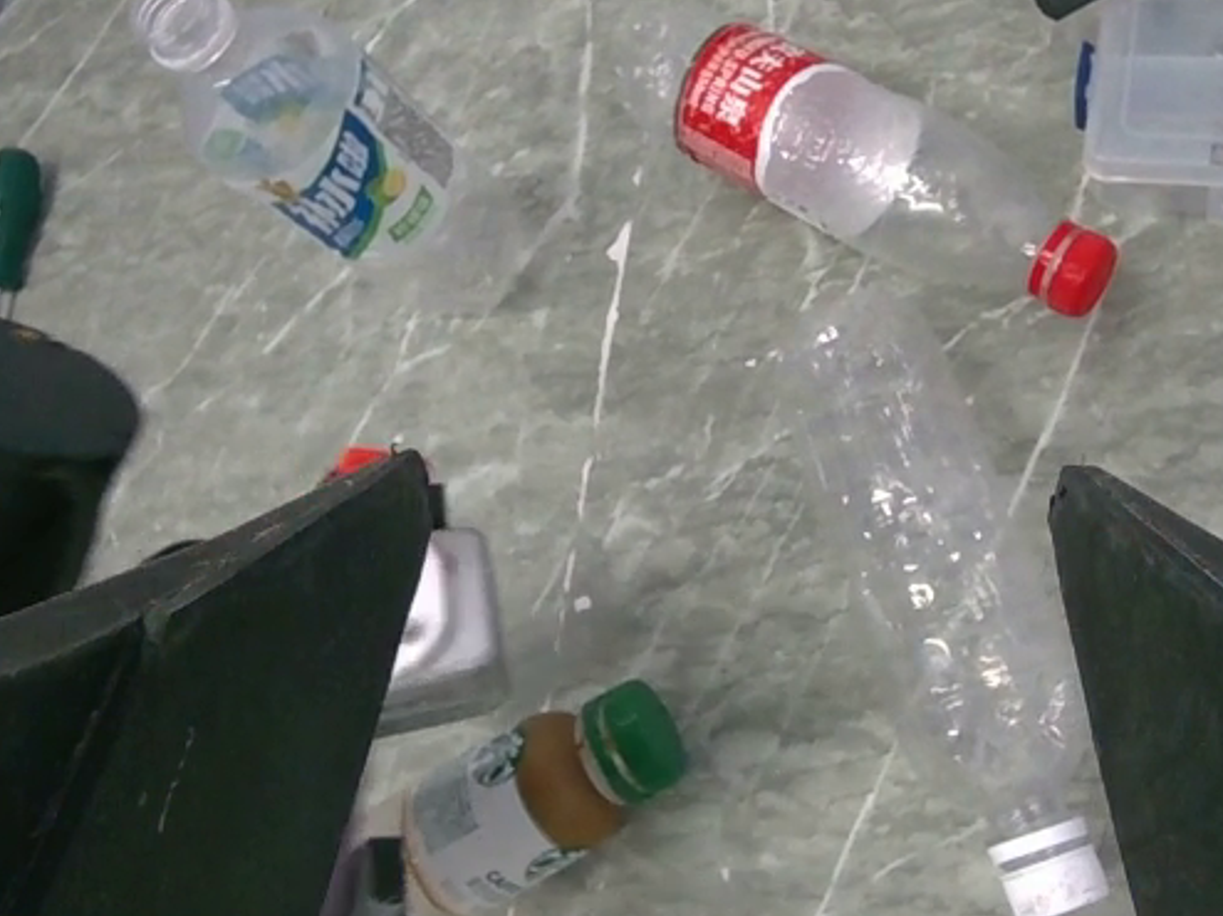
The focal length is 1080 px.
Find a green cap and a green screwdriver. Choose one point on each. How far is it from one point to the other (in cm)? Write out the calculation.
Green cap: pixel (627, 724), depth ~ 37.9 cm
Green screwdriver: pixel (16, 169), depth ~ 62.3 cm
Offset across the image ~ 45.9 cm
Depth offset = 62.3 - 37.9 = 24.4 cm
Total distance = sqrt(offset across the image**2 + depth offset**2) = sqrt(45.9**2 + 24.4**2) = 52.0 cm
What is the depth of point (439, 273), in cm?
47.3
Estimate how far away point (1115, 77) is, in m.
0.413
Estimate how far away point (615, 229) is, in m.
0.508
